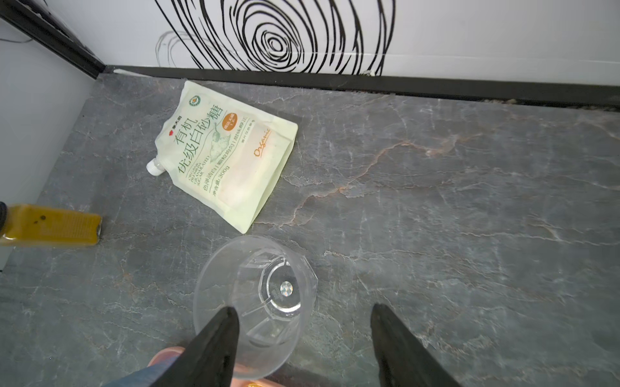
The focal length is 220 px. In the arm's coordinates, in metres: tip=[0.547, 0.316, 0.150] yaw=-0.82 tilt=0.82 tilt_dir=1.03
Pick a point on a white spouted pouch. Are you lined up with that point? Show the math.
White spouted pouch: pixel (224, 154)
Where the gripper would land if lowered vertically: (338, 287)
Gap right in the image: about -0.135 m
Gap up in the image: about 0.150 m
Image right, in the arm's axes = (cos(yaw), sin(yaw)) = (cos(-0.82), sin(-0.82)) = (0.682, -0.731)
Image up, in the arm's axes = (-sin(yaw), cos(yaw)) = (0.731, 0.682)
Move = gap right * image right + gap up * image up = -0.135 * (0.682, -0.731) + 0.150 * (0.731, 0.682) = (0.018, 0.201) m
Target = tip + move = (0.547, 0.316) + (0.018, 0.201) = (0.565, 0.517) m
Length of the move = sqrt(0.018^2 + 0.201^2) = 0.202 m
Lined up (within 0.02 m)? 0.202 >= 0.02, so no
